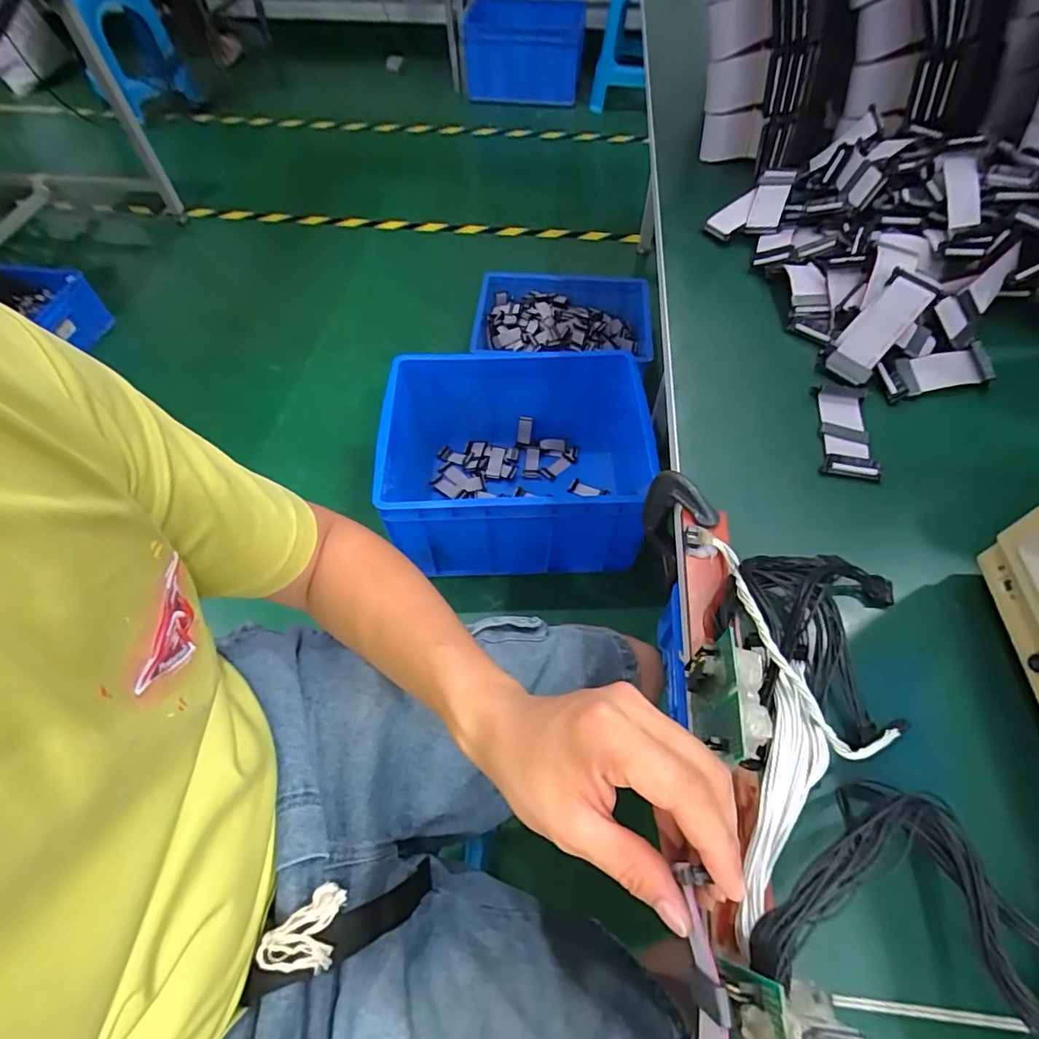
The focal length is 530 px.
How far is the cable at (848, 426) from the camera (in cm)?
43.3
